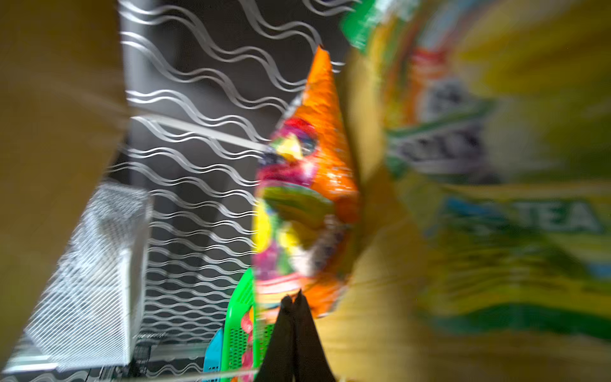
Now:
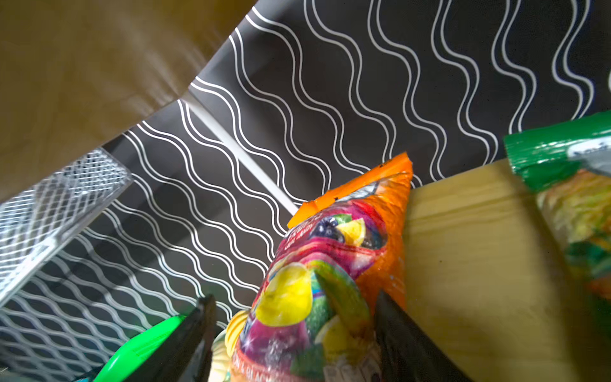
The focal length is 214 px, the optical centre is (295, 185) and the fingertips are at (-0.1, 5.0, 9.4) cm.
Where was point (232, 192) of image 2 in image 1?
[225, 163]
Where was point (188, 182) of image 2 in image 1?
[192, 174]
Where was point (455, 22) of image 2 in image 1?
out of view
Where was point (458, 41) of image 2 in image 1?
out of view
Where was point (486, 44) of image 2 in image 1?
out of view
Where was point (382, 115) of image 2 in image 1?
[292, 24]
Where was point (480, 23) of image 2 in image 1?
out of view
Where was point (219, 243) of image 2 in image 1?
[242, 204]
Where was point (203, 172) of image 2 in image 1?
[196, 160]
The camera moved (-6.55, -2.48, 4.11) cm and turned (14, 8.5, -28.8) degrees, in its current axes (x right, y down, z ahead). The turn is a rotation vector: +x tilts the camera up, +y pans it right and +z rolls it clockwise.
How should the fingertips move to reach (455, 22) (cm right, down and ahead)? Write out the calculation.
In image 1: out of view, so can't triangulate
Depth by eye ≈ 18.6 cm
Right of the camera ≈ 14.1 cm
Down from the camera ≈ -13.3 cm
From the fingertips = (right, down, depth) - fingertips = (14.1, -13.3, 18.6) - (-0.1, 5.0, 9.4) = (14.2, -18.3, 9.2) cm
Would the fingertips close on that exact spot? no
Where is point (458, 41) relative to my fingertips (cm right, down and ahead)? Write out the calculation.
In image 1: out of view, so can't triangulate
Depth by eye ≈ 19.3 cm
Right of the camera ≈ 14.8 cm
Down from the camera ≈ -12.2 cm
From the fingertips = (right, down, depth) - fingertips = (14.8, -12.2, 19.3) - (-0.1, 5.0, 9.4) = (14.9, -17.2, 9.9) cm
Would the fingertips close on that exact spot? no
